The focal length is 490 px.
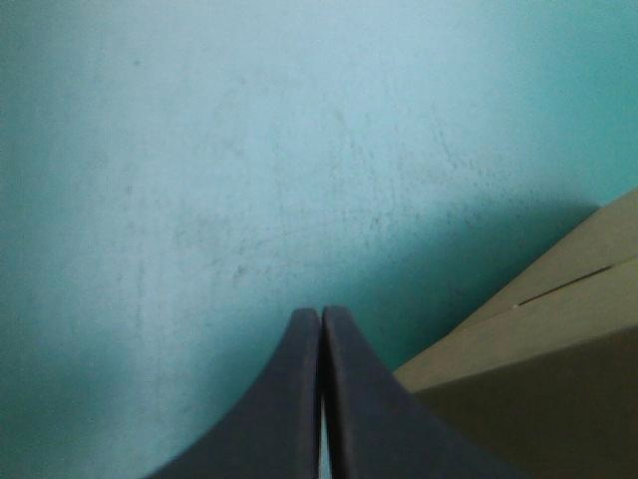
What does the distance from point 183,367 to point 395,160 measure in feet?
0.732

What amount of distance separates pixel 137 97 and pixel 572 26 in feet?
1.625

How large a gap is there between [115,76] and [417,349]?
270 mm

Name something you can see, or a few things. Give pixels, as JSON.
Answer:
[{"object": "cover", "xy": [516, 330]}]

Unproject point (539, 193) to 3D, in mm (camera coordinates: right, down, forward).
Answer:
(211, -21, 466)

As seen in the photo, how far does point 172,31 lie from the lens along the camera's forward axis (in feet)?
1.086

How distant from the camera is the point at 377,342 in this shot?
339 mm

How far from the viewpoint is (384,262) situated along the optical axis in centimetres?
36.1

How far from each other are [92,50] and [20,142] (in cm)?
7.3

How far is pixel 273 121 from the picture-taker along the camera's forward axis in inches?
13.77

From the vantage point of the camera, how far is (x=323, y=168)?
36.0 cm

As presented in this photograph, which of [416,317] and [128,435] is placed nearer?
[128,435]

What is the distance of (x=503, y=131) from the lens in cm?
46.5

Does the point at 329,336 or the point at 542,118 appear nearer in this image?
the point at 329,336

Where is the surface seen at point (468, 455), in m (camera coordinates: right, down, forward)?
(0.019, 0.030, 0.062)

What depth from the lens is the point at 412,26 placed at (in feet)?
1.455

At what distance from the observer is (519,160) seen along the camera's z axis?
0.465 metres

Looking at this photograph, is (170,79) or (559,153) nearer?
(170,79)
